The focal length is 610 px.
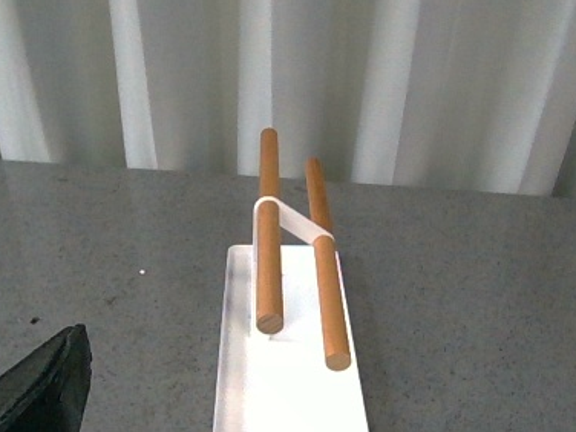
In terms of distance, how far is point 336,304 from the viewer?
384 mm

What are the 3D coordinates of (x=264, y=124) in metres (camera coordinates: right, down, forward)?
(-0.027, -0.104, 0.703)

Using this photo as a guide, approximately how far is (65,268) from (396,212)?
35.8 cm

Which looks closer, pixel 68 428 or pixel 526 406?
pixel 68 428

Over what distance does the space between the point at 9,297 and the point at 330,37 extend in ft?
1.363

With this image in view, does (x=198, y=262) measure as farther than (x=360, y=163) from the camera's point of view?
No

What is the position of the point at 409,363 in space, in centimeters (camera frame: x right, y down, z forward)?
(9.7, 11.8, 48.8)

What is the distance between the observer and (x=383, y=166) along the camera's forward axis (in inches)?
28.78

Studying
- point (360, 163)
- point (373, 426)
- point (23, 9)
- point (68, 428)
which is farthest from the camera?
point (360, 163)

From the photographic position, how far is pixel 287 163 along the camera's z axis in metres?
0.733

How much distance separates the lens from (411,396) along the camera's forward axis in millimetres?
459

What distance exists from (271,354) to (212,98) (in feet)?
1.170

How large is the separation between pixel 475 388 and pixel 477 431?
0.042 m

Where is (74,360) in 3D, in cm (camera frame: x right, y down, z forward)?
(-3.3, 2.2, 9.3)

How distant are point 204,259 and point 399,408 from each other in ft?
0.785

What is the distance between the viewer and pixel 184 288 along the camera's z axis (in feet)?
1.815

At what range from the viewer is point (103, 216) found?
0.650m

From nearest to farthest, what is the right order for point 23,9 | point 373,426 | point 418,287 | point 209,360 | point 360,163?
1. point 373,426
2. point 209,360
3. point 418,287
4. point 23,9
5. point 360,163

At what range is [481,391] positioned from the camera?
46.7 centimetres

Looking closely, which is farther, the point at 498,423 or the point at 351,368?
the point at 351,368

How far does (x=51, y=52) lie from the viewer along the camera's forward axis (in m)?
0.691

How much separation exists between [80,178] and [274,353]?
36.6cm

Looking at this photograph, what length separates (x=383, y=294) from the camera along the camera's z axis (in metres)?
0.562
